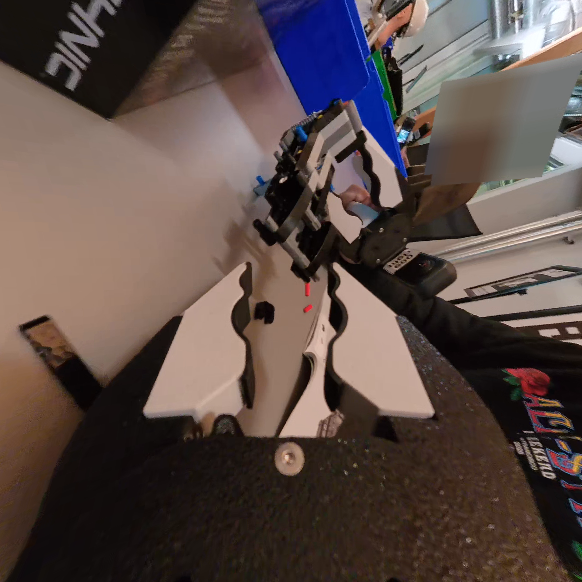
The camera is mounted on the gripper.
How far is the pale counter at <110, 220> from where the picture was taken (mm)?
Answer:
124 millimeters
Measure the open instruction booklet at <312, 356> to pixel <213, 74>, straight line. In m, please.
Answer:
0.25 meters
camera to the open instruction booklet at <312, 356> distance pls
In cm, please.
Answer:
23 centimeters
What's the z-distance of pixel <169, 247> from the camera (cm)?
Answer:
15 centimeters
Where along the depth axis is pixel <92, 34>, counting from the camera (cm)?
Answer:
10 centimeters
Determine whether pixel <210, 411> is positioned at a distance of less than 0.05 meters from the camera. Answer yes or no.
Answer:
no
